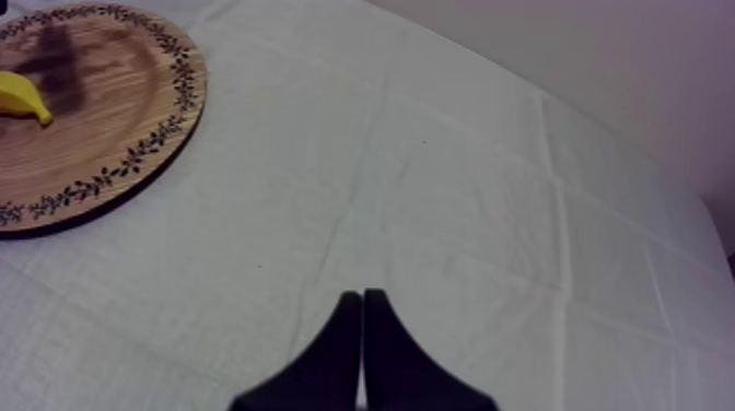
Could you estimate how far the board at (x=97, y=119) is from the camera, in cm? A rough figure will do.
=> It's about 29 cm away.
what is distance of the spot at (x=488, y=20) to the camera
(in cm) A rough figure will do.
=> Somewhere near 55 cm.
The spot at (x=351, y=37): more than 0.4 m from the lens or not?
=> Yes
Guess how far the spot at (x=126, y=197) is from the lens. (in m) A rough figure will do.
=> 0.26 m from the camera.
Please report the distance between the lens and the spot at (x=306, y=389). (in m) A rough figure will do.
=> The depth is 0.06 m.
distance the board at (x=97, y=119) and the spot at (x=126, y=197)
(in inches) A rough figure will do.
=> Looks like 3 in.
